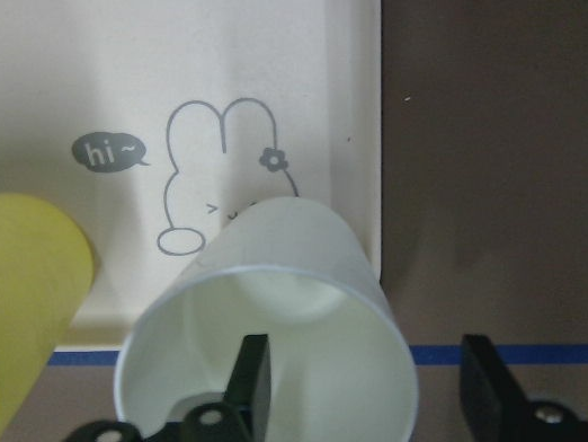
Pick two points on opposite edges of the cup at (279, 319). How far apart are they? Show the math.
True size ~ 6.3 cm
Endpoints: (139, 319), (392, 319)
Apparent size = 392 - 139 = 253 px
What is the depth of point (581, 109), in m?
0.197
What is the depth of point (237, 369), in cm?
13.2
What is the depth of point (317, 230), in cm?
17.1
